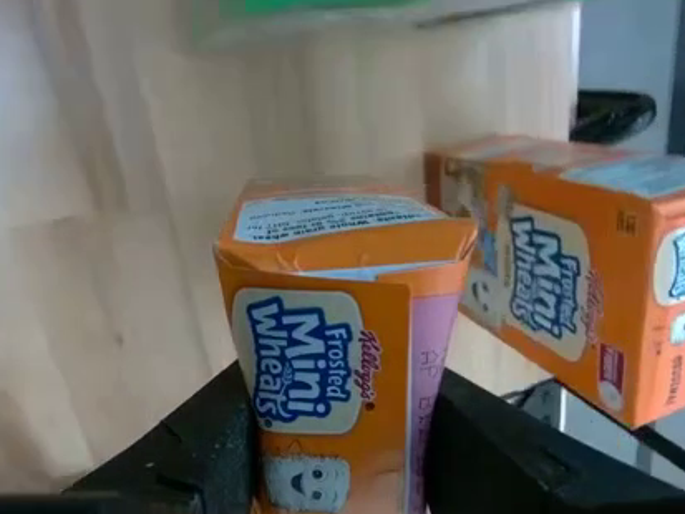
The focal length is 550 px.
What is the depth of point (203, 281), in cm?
23.7
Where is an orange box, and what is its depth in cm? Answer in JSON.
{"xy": [617, 261], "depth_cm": 15.3}
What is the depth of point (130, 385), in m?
0.290
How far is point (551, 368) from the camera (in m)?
0.196
